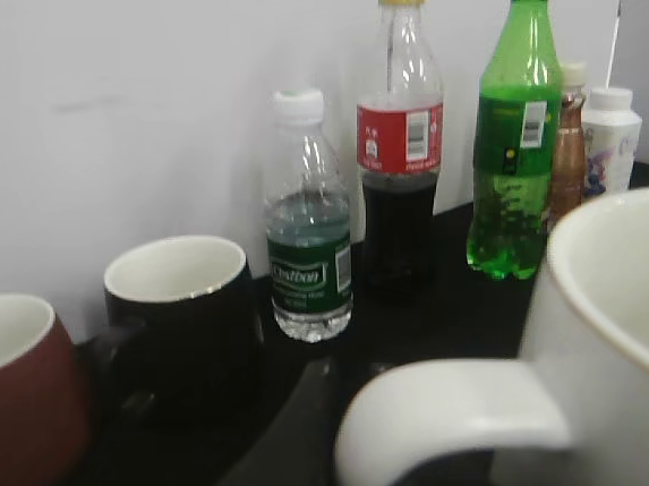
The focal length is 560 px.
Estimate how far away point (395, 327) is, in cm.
34.9
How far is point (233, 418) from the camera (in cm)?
28.3
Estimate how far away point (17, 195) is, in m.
0.314
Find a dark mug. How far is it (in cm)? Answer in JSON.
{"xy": [206, 293], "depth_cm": 26.0}
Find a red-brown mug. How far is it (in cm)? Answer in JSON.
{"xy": [33, 397], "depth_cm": 23.0}
